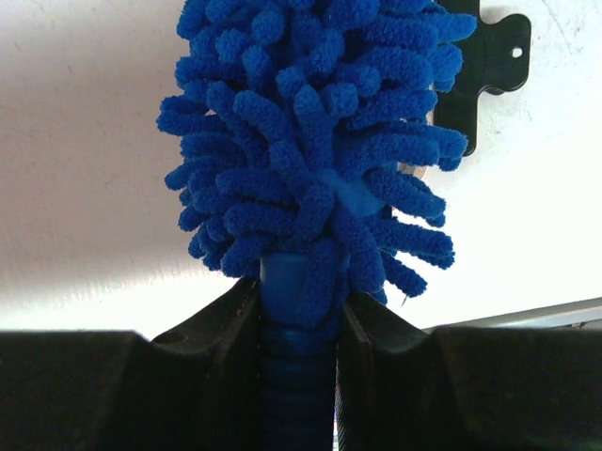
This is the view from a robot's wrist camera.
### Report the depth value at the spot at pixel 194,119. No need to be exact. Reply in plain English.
Measured from the camera, the spot at pixel 194,119 is 0.12 metres away.

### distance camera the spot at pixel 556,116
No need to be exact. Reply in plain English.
The distance between the lens and the spot at pixel 556,116 is 0.21 metres.

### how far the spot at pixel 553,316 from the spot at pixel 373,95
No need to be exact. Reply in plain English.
The vector from the spot at pixel 553,316 to the spot at pixel 373,95 has a length of 0.23 metres.

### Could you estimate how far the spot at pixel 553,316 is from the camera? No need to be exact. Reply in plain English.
The spot at pixel 553,316 has a depth from the camera of 0.24 metres.

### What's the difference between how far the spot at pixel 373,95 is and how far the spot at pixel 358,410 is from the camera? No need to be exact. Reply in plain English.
Compared with the spot at pixel 358,410, the spot at pixel 373,95 is farther from the lens by 0.03 metres.

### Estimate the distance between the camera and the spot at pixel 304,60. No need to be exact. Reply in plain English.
The range from the camera to the spot at pixel 304,60 is 0.10 metres.

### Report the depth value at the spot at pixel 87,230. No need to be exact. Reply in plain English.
Measured from the camera, the spot at pixel 87,230 is 0.20 metres away.

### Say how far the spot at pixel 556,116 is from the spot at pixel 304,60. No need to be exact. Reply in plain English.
The 3D distance between the spot at pixel 556,116 and the spot at pixel 304,60 comes to 0.19 metres.

